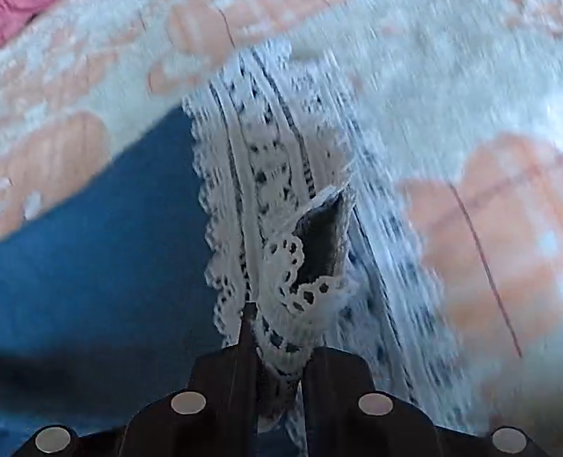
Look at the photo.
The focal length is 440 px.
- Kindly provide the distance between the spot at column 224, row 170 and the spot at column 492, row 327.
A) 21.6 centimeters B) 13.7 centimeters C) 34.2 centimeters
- B)
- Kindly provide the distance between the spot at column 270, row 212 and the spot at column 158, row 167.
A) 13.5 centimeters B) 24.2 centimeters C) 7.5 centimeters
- C)
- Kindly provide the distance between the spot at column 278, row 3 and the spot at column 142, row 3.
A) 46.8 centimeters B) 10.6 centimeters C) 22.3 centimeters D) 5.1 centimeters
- C)
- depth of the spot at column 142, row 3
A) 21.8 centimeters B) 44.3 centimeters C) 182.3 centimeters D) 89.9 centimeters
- B)
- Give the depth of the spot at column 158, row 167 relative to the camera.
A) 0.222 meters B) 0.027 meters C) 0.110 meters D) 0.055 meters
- A)
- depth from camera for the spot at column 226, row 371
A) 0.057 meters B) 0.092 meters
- B)
